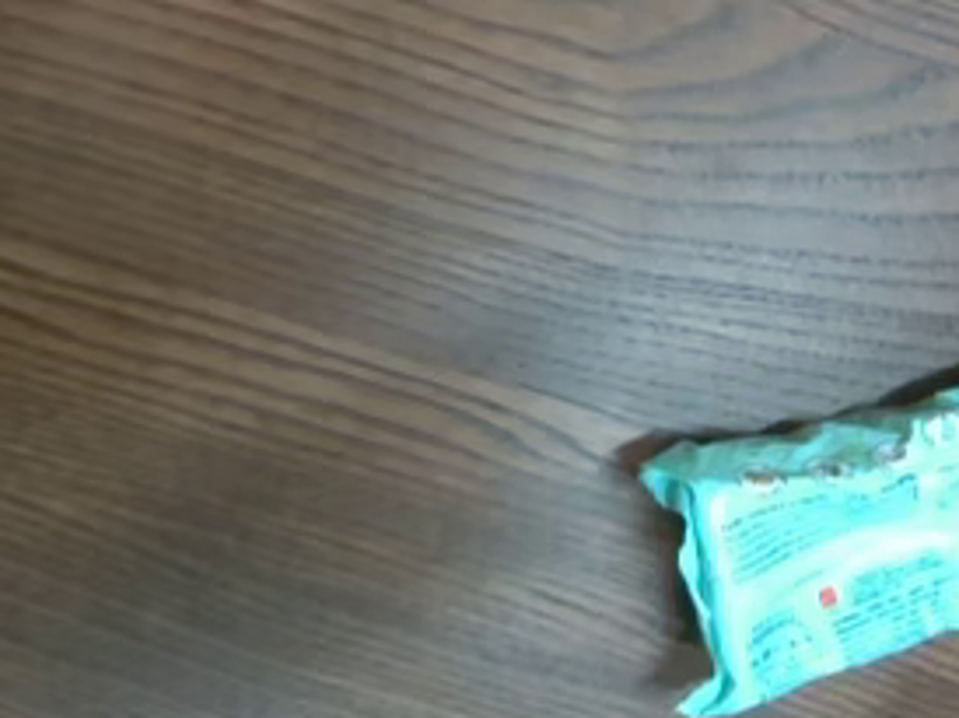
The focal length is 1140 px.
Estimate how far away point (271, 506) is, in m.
0.33
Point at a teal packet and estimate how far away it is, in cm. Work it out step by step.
Pixel: (876, 523)
Endpoints: (840, 419), (897, 650)
Size in the image = √((897 − 840)² + (650 − 419)²) = 238 px
Physical size ≈ 6.8 cm
Depth = focal length × physical size / size in the image = 1140 × 6.8 / 238 = 32.6 cm
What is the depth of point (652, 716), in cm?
34.2
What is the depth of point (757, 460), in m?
0.31
